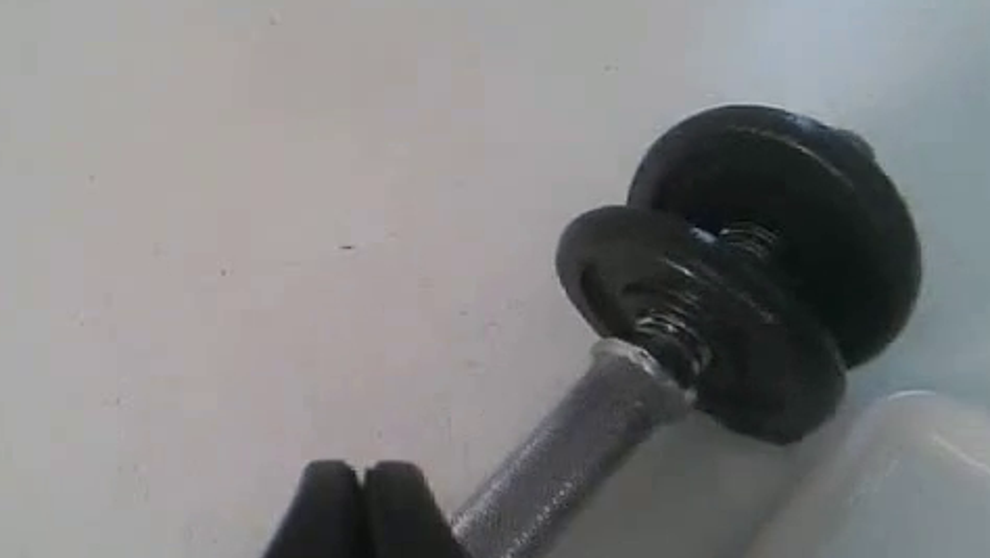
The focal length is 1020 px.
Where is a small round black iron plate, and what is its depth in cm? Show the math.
Pixel: (771, 168)
Endpoints: (680, 123), (916, 298)
Apparent span = sqrt((916 - 680)^2 + (298 - 123)^2) = 294 px
Actual span: about 8.8 cm
Depth = focal length * actual span / apparent span = 1020 * 8.8 / 294 = 30.5 cm
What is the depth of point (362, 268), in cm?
38.5
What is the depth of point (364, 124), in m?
0.436
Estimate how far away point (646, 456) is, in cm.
33.1
